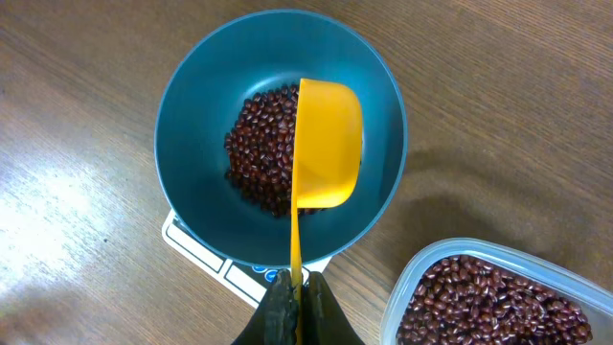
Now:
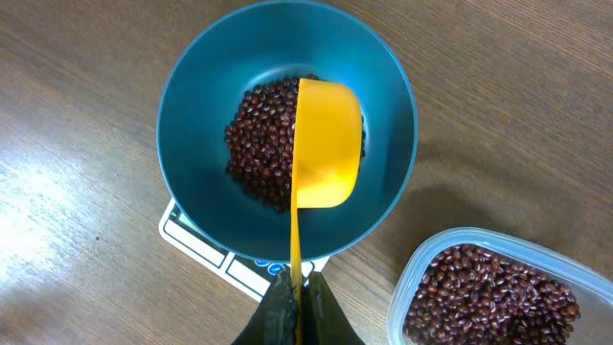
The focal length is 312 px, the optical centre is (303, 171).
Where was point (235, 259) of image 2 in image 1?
[233, 265]
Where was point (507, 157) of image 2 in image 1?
[512, 167]
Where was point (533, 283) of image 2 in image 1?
[539, 299]
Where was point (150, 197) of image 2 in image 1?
[156, 202]
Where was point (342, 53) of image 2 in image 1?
[337, 61]
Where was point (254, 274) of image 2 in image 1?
[251, 280]
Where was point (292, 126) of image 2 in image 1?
[291, 132]
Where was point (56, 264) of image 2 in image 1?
[66, 264]
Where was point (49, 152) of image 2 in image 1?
[65, 157]
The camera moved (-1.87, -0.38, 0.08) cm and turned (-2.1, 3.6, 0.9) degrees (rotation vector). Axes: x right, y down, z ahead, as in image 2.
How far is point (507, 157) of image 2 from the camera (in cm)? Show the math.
Match in image 1: (512, 167)
Lens distortion: small
With the camera's turn undone = (512, 167) rotated by (2.1, -3.6, -0.9) degrees = (485, 153)
Parallax in x = 485 - 507 = -22 px
Pixels from centre = 485 - 303 = 182 px
Depth = (focal length * move right - pixels from centre * move ahead) / parallax = (312 * (-1.87) - 182 * 0.08) / (-22) = (-583.44 - 14.56) / (-22) = -598 / (-22) = 27.2 cm
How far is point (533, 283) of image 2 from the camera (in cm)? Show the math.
Match in image 1: (539, 299)
Lens distortion: small
With the camera's turn undone = (539, 299) rotated by (2.1, -3.6, -0.9) degrees = (508, 277)
Parallax in x = 508 - 533 = -25 px
Pixels from centre = 508 - 303 = 205 px
Depth = (focal length * move right - pixels from centre * move ahead) / parallax = (312 * (-1.87) - 205 * 0.08) / (-25) = (-583.44 - 16.4) / (-25) = -599.84 / (-25) = 24.0 cm
